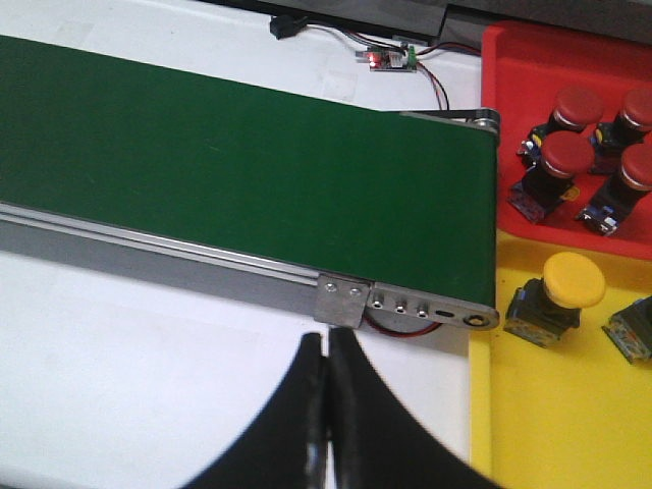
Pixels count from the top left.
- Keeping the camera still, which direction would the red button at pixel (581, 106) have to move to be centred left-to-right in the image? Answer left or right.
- left
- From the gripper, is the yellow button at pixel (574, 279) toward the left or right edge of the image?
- right
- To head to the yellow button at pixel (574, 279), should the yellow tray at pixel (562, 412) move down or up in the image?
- up
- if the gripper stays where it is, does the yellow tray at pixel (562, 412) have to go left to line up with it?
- yes
